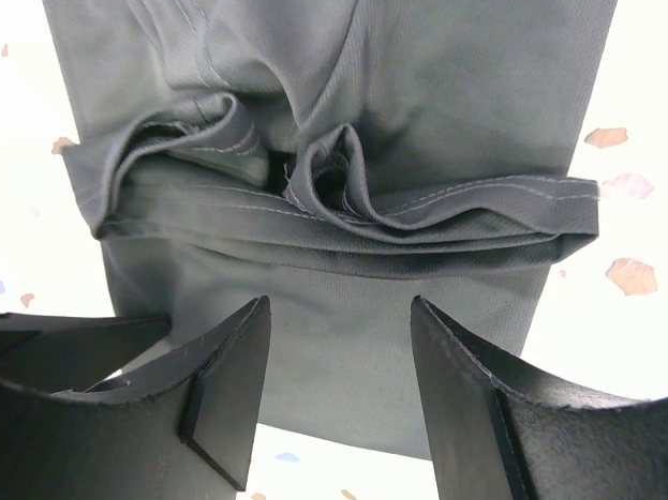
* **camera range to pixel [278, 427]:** 10.4 inches
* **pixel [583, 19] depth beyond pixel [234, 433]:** 1.4 inches
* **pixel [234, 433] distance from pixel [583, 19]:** 6.3 inches
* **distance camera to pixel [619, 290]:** 6.6 inches
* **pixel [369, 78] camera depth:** 5.7 inches
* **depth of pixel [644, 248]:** 6.2 inches
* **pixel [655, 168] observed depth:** 5.7 inches
